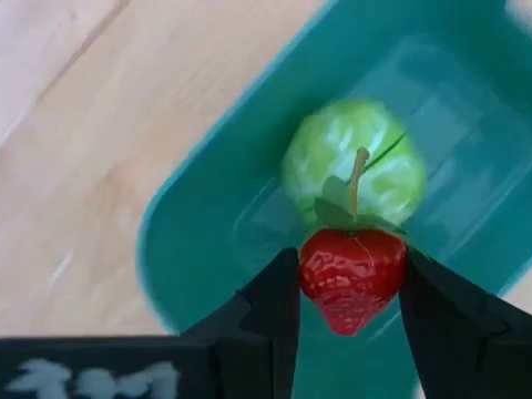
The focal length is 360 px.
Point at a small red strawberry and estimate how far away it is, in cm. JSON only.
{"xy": [351, 275], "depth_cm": 8.9}
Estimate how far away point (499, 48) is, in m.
0.141
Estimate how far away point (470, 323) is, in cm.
6.3
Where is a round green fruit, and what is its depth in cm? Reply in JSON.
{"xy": [348, 163], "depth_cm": 11.6}
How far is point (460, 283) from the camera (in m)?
0.079
